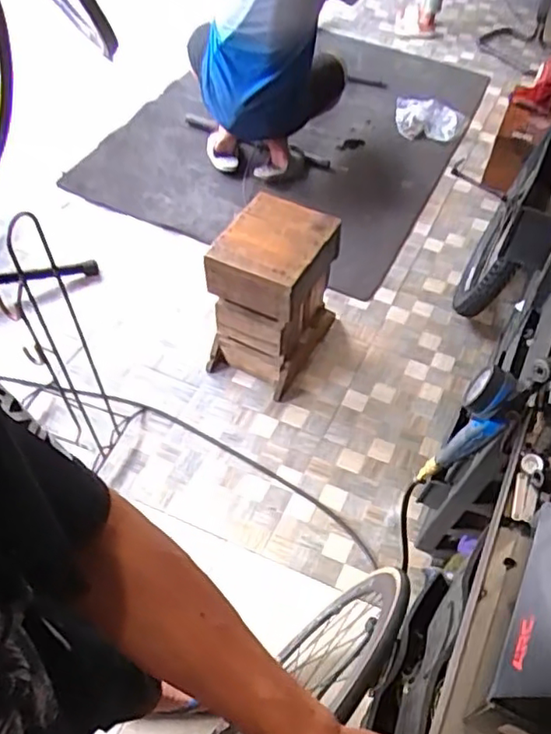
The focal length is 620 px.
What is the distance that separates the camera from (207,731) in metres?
1.22

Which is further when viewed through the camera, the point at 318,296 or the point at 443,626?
the point at 318,296

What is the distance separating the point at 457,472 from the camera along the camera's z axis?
125.2cm

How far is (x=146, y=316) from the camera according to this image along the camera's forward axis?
199.8 cm

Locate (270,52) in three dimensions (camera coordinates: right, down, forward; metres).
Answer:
(-0.010, -0.896, 1.918)

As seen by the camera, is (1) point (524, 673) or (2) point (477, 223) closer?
(1) point (524, 673)

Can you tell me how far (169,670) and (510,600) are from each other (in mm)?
361

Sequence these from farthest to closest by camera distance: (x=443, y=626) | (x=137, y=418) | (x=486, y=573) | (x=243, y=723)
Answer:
(x=137, y=418), (x=443, y=626), (x=486, y=573), (x=243, y=723)

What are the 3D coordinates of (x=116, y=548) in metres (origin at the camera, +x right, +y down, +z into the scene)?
(-0.107, 0.123, 0.408)

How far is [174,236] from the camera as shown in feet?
7.12

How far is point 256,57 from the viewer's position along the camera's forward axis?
1946 millimetres

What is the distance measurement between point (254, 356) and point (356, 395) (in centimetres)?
32.4

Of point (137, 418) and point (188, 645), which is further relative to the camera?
point (137, 418)

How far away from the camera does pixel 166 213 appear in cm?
225.7

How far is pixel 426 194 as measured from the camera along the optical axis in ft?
8.02

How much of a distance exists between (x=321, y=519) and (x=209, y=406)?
0.47 m

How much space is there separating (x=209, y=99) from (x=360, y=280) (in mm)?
825

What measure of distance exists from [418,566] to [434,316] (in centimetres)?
86.0

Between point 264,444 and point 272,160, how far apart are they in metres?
1.22

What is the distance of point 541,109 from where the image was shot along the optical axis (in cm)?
227.2

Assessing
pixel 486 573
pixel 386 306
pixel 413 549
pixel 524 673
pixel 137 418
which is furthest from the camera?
pixel 386 306

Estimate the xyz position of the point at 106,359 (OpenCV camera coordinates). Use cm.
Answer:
(-50.2, -1.4, 187.6)

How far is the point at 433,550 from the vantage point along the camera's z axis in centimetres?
146.5
